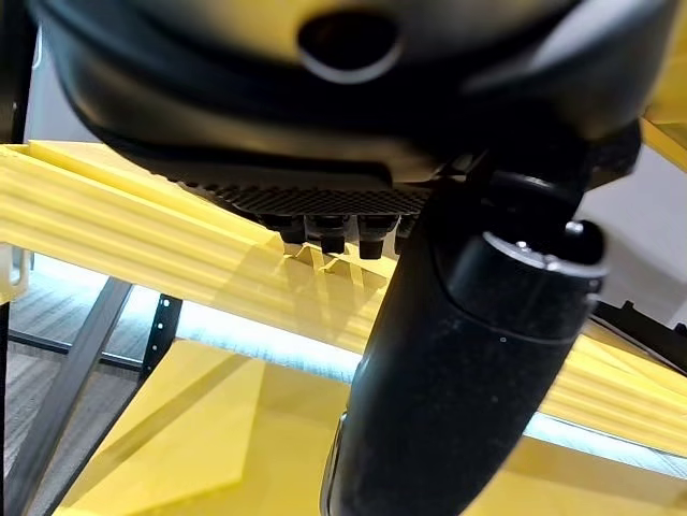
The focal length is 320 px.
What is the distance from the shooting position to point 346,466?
3.46 inches

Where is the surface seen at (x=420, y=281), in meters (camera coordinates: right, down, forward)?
(0.014, 0.002, 0.072)

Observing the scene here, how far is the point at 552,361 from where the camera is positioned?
0.217 feet

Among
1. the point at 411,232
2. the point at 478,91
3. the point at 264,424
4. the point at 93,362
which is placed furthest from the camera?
the point at 264,424

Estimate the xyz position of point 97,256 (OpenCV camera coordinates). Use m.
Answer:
(-0.134, -0.008, 0.166)

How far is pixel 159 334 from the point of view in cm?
73.4

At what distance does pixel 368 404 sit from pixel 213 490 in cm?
43.4

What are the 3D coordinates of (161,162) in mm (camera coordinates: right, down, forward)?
(-37, -20, 60)

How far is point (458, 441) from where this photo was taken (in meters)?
0.071

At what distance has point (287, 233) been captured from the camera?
11.6 centimetres

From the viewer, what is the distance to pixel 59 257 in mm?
168

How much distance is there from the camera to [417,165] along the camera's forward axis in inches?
2.47

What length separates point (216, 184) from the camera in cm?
6.6

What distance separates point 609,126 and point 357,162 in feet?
0.158

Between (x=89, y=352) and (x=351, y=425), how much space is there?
42.3cm

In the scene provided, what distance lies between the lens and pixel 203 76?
51 mm

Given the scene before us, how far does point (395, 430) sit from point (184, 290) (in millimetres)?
134

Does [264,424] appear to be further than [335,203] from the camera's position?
Yes

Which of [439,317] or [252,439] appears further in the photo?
[252,439]

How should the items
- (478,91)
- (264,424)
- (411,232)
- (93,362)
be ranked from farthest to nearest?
(264,424), (93,362), (411,232), (478,91)

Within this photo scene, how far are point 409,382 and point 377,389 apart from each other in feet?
0.035

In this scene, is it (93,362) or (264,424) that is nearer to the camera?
(93,362)

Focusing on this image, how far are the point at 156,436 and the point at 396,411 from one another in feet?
1.621
